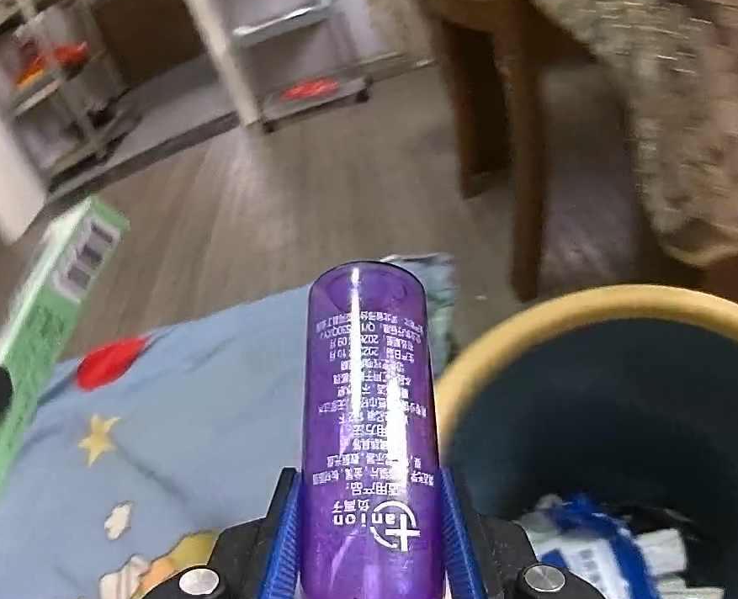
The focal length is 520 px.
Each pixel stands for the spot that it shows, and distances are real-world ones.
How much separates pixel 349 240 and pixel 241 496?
0.677 metres

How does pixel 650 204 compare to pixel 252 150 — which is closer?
pixel 650 204

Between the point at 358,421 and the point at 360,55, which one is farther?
the point at 360,55

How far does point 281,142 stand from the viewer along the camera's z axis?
142.8cm

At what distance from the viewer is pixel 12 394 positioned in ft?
0.421

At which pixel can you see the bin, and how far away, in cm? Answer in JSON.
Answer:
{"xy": [652, 321], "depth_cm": 29.1}

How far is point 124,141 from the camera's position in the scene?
2.252 metres

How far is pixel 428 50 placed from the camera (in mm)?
908

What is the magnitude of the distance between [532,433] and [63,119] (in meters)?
2.845

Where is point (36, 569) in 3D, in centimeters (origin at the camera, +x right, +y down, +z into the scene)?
(-26.1, 20.0, 29.9)

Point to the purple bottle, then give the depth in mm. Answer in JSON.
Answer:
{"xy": [370, 463], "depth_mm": 101}

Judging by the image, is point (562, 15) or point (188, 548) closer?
point (188, 548)

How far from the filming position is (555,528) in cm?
34.1

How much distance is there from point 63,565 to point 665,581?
0.466 meters

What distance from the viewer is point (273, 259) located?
0.965m

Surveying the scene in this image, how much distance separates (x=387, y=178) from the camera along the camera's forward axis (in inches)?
42.26

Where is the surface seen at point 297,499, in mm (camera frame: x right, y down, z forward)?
(-15, 42, 104)

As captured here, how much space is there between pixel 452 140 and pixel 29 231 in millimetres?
1723

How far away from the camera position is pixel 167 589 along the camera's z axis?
0.228 ft
